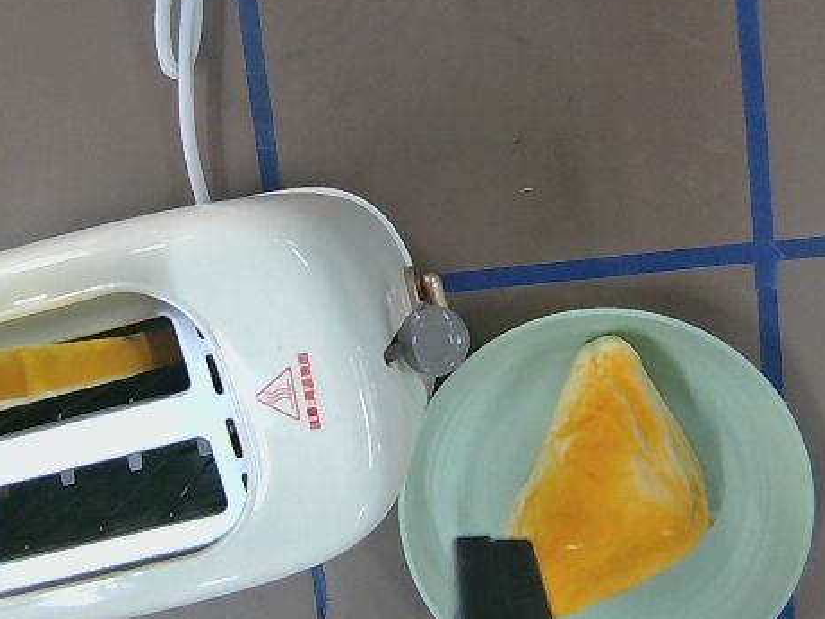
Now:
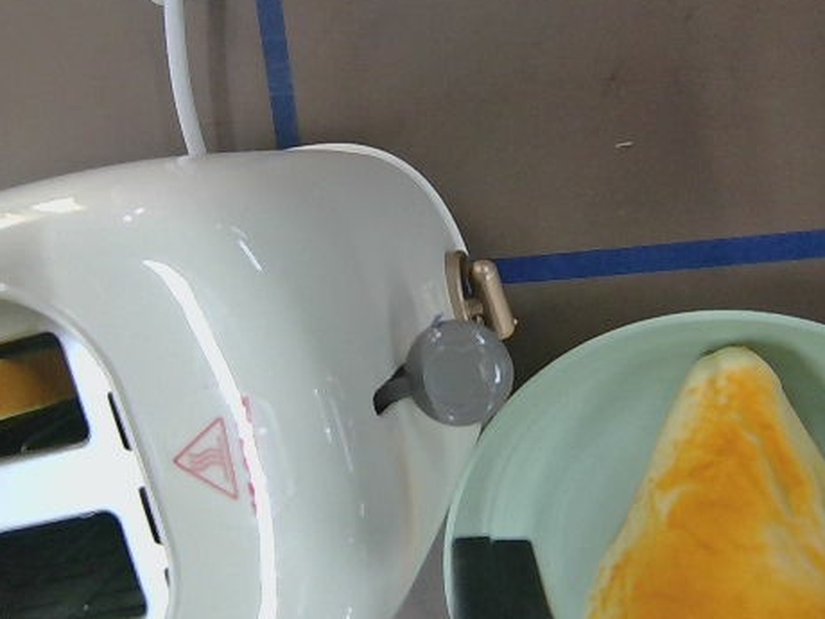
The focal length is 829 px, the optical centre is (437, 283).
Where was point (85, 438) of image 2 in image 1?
[186, 388]
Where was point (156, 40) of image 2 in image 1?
[164, 104]
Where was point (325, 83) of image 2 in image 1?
[301, 140]
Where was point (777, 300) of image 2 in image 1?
[637, 302]
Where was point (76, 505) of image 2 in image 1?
[177, 435]
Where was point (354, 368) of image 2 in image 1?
[371, 335]
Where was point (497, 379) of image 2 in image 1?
[459, 343]
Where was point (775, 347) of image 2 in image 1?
[637, 334]
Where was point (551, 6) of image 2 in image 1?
[473, 88]
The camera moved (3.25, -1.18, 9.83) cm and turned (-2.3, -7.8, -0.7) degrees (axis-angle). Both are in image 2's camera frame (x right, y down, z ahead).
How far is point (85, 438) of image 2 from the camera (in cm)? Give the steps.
Match in image 1: (186, 388)
Lens distortion: small
Corrected for the turn = (186, 388) rotated by (2.3, 7.8, 0.7) degrees = (305, 349)
Disparity in x = 305 - 85 = 220 px
Pixels from centre = 305 - 437 = -132 px
Depth = (focal length · move right - pixels from centre · move ahead) / disparity = (829 · 3.25 - (-132) · 9.83) / 220 = (2694.25 - (-1297.56)) / 220 = 3991.81 / 220 = 18.1 cm
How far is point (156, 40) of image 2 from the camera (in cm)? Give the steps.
Match in image 1: (164, 104)
Lens distortion: small
Corrected for the turn = (164, 104) rotated by (2.3, 7.8, 0.7) degrees = (285, 73)
Disparity in x = 285 - 156 = 129 px
Pixels from centre = 285 - 437 = -152 px
Depth = (focal length · move right - pixels from centre · move ahead) / disparity = (829 · 3.25 - (-152) · 9.83) / 129 = (2694.25 - (-1494.16)) / 129 = 4188.41 / 129 = 32.5 cm
